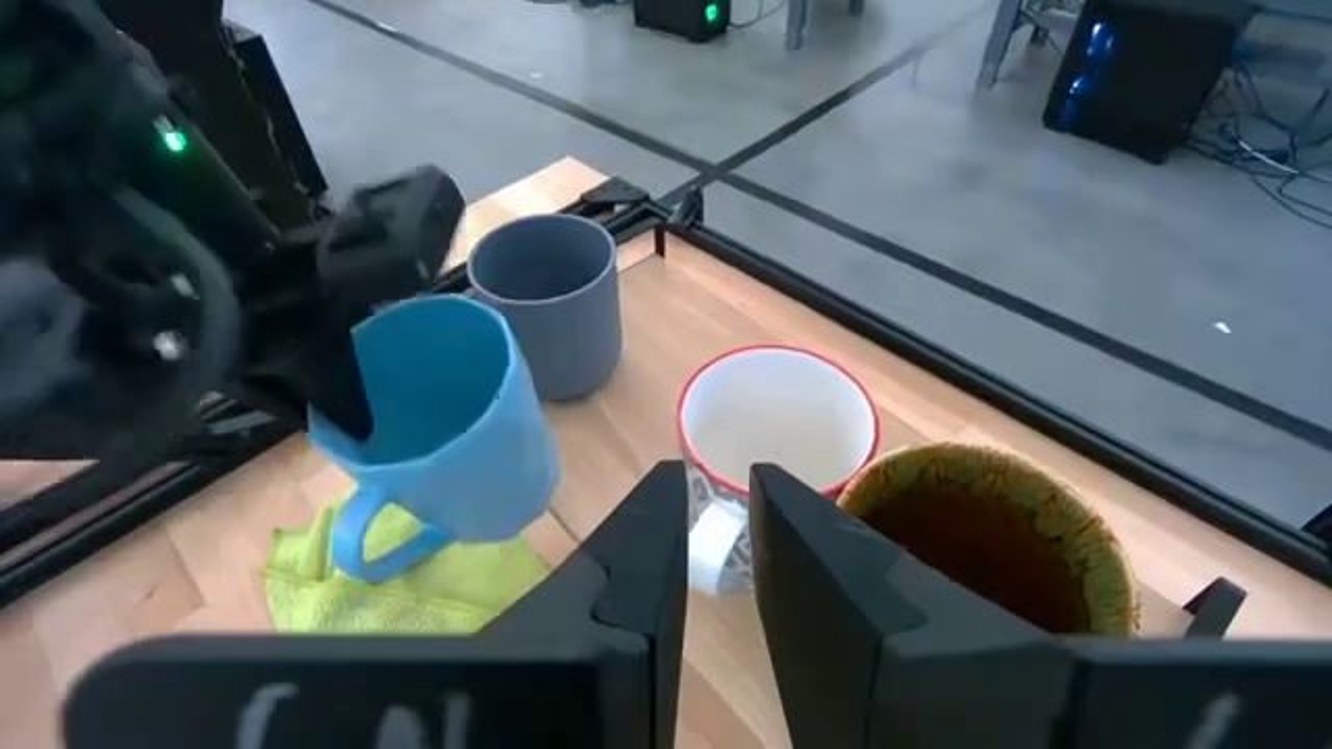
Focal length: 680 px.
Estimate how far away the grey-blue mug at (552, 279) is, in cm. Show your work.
Actual size ≈ 15.4 cm
Endpoints: (515, 221), (611, 373)
Apparent size = √((611 - 515)² + (373 - 221)²) = 180 px
Distance = focal length · actual size / apparent size = 680 · 15.4 / 180 = 58.2 cm
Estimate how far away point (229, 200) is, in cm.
22.0
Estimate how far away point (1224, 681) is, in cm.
3.5
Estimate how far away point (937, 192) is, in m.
2.48
